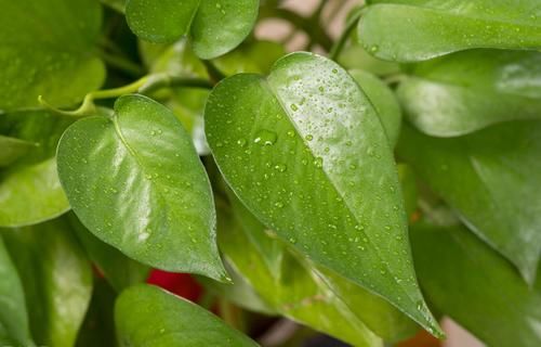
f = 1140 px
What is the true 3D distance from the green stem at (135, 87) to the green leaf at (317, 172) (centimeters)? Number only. 9.4
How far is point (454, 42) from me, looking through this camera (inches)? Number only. 14.0
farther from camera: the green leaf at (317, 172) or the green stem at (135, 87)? green stem
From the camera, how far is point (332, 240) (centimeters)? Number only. 33.1
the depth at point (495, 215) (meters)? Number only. 0.429
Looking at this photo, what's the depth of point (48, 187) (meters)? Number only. 0.408
